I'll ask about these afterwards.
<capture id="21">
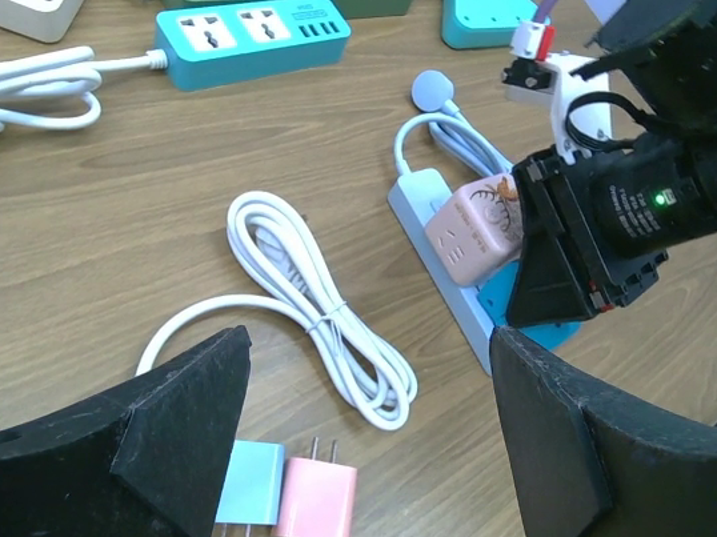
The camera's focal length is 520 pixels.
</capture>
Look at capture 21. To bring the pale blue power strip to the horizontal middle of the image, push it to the right.
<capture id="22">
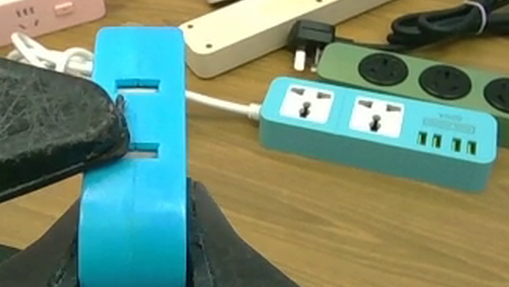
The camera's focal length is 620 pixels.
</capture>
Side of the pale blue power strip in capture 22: right.
